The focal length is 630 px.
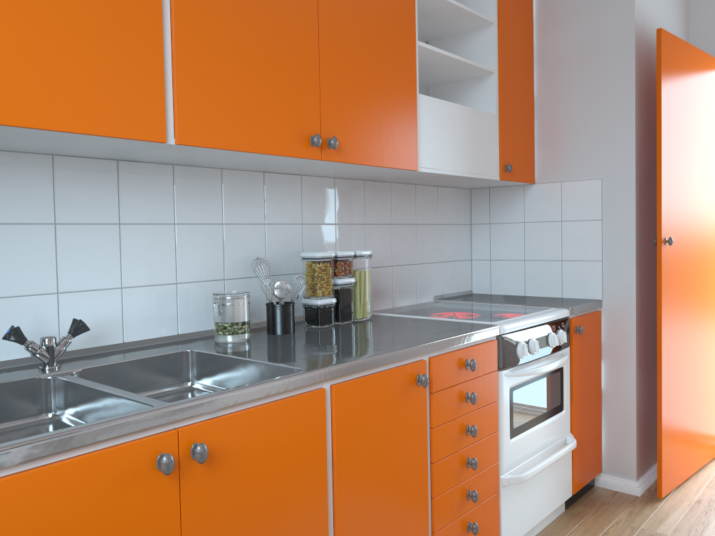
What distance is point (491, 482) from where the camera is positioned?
214 centimetres

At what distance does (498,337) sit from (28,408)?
4.75 ft

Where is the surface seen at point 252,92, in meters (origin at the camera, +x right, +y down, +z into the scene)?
(-0.29, -0.48, 1.72)

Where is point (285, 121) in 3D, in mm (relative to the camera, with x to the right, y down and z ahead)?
(-209, -424, 1814)

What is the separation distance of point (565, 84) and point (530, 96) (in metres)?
0.16

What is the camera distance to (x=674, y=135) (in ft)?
9.22

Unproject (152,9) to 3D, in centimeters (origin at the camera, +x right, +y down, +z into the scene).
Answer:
(-49, -61, 148)

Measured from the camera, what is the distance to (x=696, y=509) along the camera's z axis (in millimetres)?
2709

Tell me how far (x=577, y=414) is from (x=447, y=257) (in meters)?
0.94

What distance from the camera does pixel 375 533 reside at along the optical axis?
1.66 m

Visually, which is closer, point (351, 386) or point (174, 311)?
point (351, 386)

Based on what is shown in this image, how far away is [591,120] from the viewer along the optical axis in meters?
2.91

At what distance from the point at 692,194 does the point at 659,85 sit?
1.93 feet

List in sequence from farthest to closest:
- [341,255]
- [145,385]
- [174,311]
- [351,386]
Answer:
[341,255], [174,311], [145,385], [351,386]

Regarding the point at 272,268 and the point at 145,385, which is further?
the point at 272,268

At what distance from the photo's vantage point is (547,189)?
10.0 ft

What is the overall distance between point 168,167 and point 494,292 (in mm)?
1903

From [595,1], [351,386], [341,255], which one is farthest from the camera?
[595,1]

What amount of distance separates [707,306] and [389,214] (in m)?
1.67

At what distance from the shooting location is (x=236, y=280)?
214 cm

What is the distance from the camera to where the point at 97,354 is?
1.73m

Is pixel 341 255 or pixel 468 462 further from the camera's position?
pixel 341 255

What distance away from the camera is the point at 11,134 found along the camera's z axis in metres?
1.34
